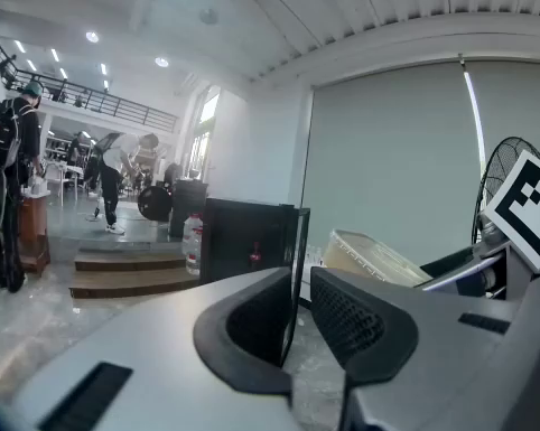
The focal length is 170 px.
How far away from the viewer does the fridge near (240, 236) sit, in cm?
Around 90.1 cm.
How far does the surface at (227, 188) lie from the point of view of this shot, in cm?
Roughly 302.7 cm.
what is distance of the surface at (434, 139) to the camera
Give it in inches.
About 40.9 in.
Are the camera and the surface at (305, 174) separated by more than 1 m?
yes
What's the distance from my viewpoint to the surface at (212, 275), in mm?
Depth: 885 mm.
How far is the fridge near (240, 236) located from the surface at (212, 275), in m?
My estimate is 0.254 m.
